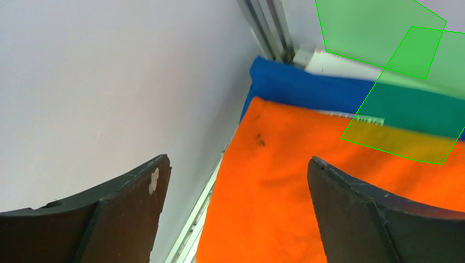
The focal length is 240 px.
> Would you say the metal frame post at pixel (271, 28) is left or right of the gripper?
Right, no doubt.
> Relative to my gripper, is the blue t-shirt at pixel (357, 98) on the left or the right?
Going by the photo, right.
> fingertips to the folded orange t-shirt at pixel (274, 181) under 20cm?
yes
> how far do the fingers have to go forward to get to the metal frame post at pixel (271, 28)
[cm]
Close to 20.1cm.
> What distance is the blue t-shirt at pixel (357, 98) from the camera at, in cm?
I'd estimate 23.2cm.
